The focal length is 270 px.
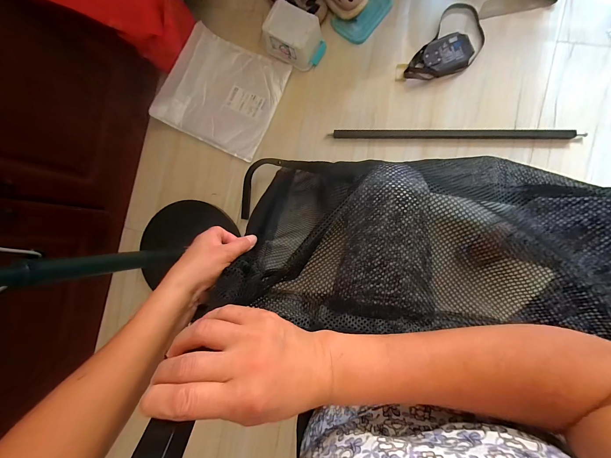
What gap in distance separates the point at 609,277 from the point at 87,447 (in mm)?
545

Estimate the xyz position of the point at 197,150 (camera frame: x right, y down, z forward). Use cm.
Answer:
(-36.1, -26.3, 89.9)

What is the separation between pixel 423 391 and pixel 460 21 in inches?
39.60

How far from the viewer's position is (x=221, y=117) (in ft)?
2.94

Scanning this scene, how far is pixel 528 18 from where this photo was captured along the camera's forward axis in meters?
0.77

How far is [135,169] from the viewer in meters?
0.93

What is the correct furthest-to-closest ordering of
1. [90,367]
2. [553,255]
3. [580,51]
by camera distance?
[580,51]
[553,255]
[90,367]

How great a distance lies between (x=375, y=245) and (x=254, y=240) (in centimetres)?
16.0

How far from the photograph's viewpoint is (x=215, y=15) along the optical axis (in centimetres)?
95.1

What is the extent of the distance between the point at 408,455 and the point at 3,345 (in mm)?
954

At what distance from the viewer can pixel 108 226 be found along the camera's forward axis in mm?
881

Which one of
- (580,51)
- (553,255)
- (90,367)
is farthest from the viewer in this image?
(580,51)

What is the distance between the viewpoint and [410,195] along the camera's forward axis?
31.9 cm

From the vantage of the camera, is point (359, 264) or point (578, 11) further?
point (578, 11)

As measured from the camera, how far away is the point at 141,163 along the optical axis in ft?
3.06

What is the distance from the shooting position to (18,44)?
0.60m

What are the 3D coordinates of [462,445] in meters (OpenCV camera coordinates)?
(0.109, 0.150, 0.187)

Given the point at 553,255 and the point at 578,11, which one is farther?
the point at 578,11

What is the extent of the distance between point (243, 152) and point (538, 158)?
0.86 metres

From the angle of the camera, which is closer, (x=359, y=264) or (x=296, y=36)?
(x=359, y=264)

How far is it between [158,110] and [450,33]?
0.93 meters

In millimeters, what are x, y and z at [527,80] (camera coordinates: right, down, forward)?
(635, -423, 769)

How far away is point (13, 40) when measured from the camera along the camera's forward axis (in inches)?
23.41
